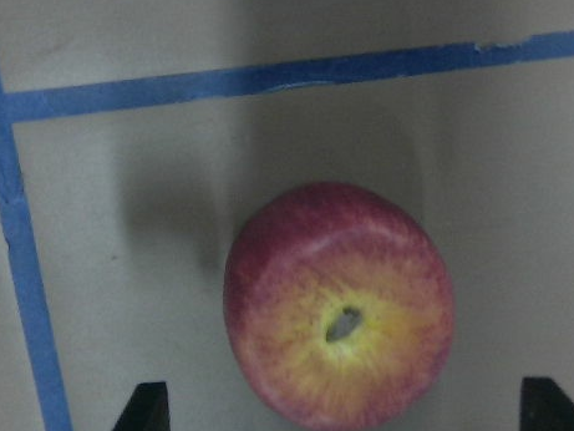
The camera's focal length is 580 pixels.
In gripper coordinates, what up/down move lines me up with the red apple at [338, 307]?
up by 2.1 cm
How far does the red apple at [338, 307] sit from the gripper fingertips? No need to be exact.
1 inch
